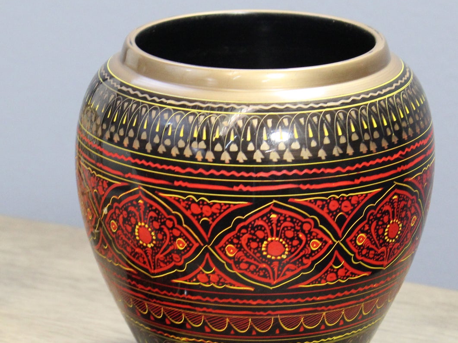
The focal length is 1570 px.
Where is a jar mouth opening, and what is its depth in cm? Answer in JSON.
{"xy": [256, 41], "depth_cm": 85.2}
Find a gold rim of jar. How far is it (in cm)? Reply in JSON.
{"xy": [255, 79], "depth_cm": 71.9}
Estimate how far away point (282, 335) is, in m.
0.750
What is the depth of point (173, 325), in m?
0.762
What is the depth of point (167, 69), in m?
0.737
